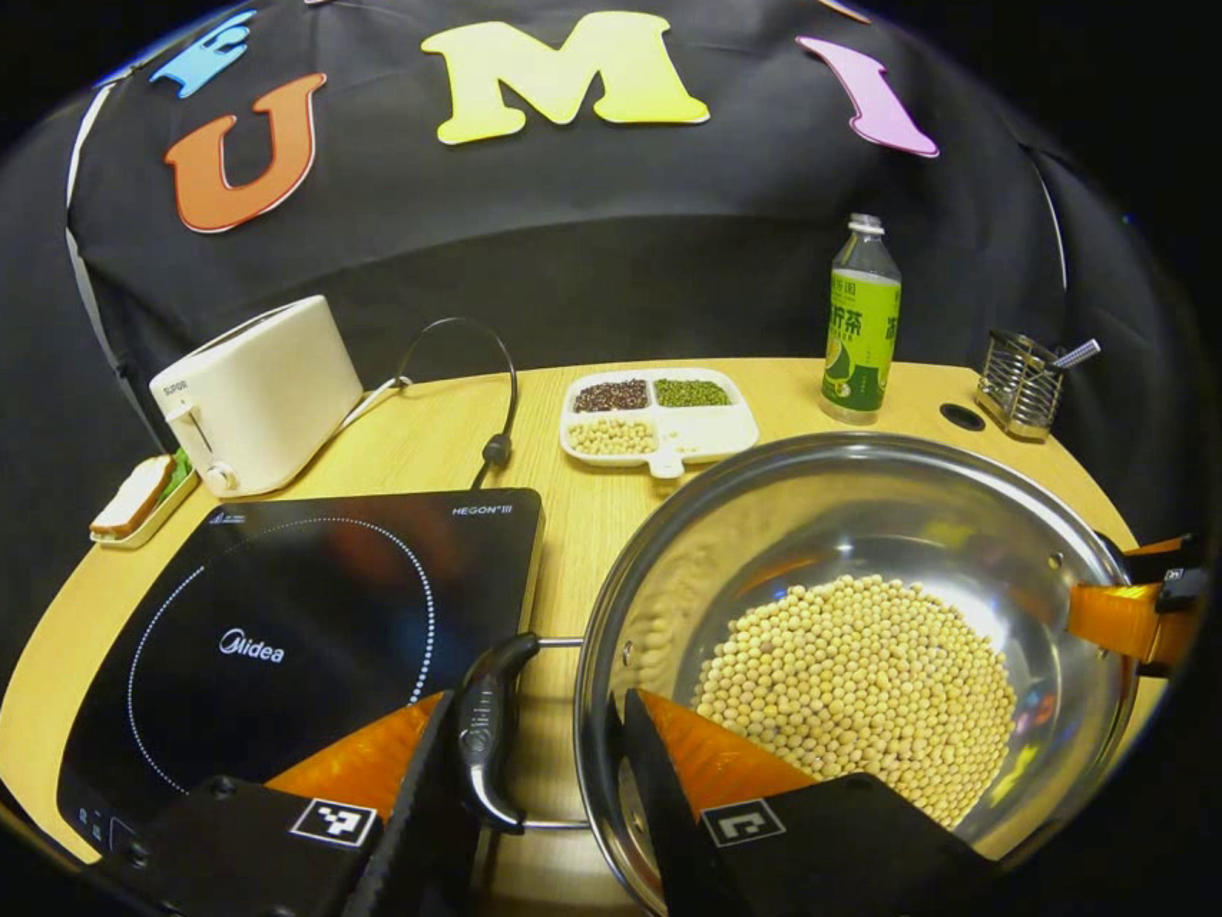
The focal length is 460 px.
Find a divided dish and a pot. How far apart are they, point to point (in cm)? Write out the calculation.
Divided dish: at (658, 413), depth ≈ 34.2 cm
Pot: at (860, 512), depth ≈ 19.6 cm
Difference across the image ≈ 11.4 cm
Depth difference = 34.2 - 19.6 = 14.6 cm
Total distance = √(difference across the image² + depth difference²) = √(11.4² + 14.6²) = 18.5 cm
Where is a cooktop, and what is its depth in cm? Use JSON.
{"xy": [298, 628], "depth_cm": 17.8}
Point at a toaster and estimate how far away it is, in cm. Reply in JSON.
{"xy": [261, 396], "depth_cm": 32.1}
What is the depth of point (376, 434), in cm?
42.7
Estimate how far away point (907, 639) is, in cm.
16.3
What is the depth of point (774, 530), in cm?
19.9
